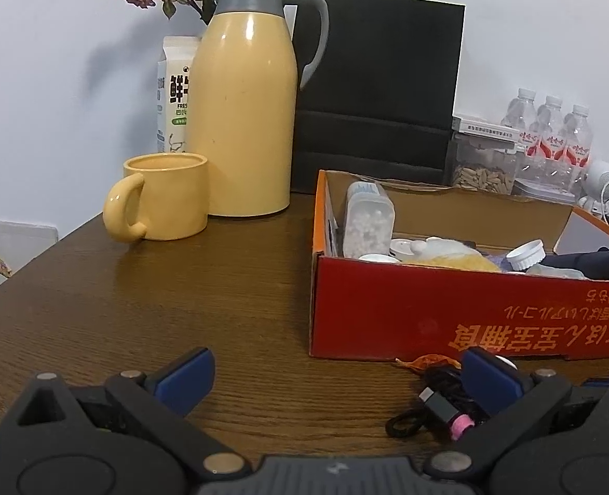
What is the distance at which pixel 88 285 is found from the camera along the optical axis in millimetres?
298

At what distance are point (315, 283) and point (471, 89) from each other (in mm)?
584

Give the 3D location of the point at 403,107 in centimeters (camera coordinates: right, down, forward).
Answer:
(14.5, -21.0, 53.9)

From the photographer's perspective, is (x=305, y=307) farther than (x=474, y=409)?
Yes

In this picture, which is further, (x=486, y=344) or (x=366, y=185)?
(x=366, y=185)

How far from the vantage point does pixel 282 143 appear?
46.7 cm

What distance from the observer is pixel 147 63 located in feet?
2.128

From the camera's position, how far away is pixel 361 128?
55.8 centimetres

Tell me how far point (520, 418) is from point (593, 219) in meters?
0.423

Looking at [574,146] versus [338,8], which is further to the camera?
[574,146]

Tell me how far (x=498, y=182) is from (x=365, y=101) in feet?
0.790

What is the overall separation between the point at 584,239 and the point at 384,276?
0.335 meters

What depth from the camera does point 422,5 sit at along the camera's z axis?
476 millimetres

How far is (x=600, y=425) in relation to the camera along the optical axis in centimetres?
5.5

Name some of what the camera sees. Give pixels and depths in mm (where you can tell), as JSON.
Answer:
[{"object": "yellow thermos", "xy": [241, 114], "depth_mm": 421}, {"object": "yellow mug", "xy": [165, 203], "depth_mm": 376}, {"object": "clear bottle", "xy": [370, 220]}, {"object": "black paper bag", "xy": [377, 85], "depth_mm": 535}, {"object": "red cardboard box", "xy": [497, 323], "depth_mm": 217}]

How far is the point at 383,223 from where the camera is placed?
0.346 m

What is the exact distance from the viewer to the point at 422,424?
0.182m

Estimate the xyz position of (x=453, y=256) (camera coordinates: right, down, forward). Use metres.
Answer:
(0.102, 0.006, 0.254)
